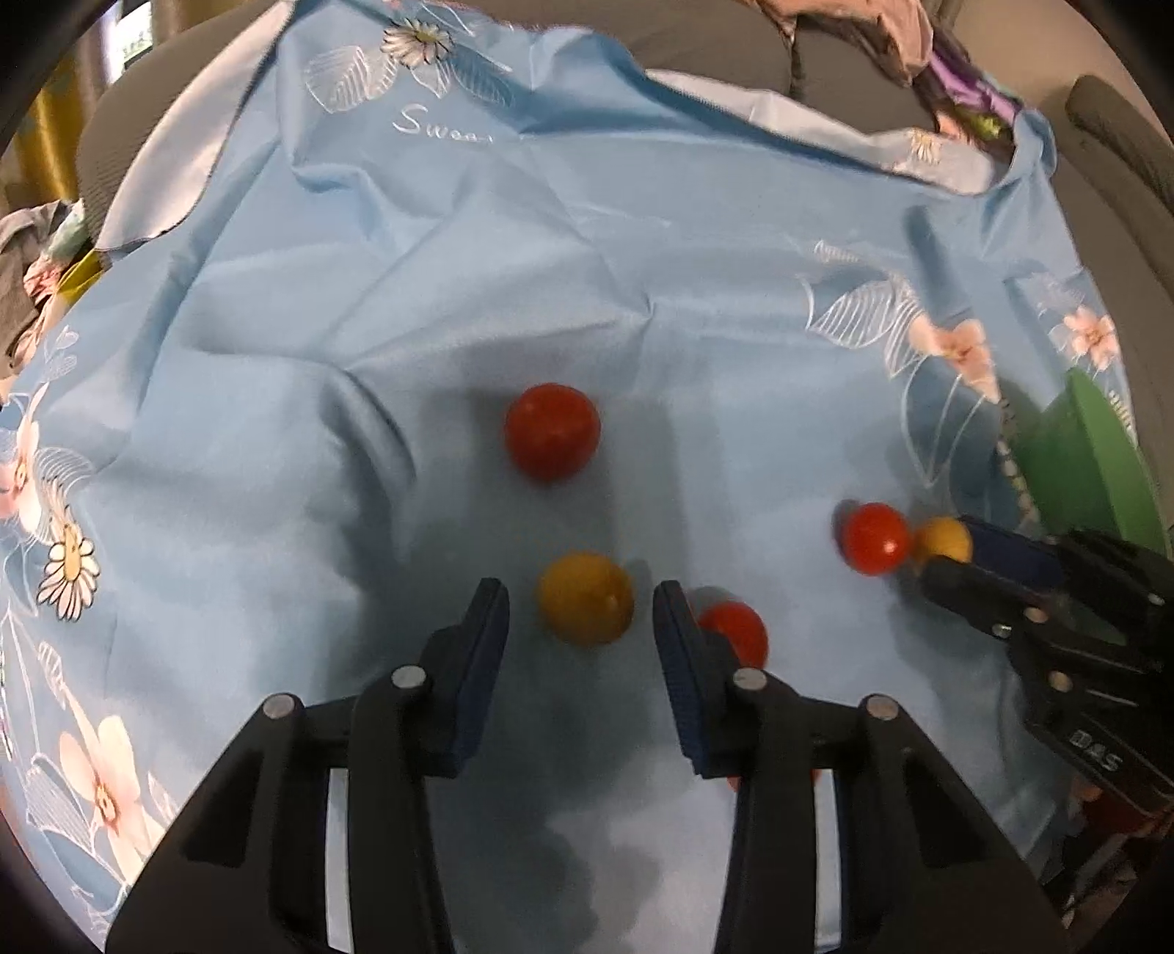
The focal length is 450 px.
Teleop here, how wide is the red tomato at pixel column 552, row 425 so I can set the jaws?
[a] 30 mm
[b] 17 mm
[a]

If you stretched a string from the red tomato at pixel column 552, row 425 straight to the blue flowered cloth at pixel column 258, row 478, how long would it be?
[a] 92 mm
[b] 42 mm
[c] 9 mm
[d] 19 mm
[a]

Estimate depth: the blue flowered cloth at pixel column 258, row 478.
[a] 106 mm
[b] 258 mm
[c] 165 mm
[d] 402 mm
[a]

